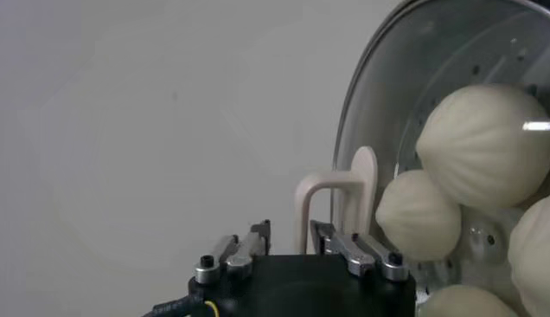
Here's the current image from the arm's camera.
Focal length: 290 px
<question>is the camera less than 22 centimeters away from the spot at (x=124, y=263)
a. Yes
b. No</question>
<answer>b</answer>
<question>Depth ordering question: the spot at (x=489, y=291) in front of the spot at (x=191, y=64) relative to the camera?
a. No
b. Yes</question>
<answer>b</answer>
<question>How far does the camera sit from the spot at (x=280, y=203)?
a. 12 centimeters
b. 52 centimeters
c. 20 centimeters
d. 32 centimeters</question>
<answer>b</answer>
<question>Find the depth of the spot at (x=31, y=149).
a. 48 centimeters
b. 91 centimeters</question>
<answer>a</answer>
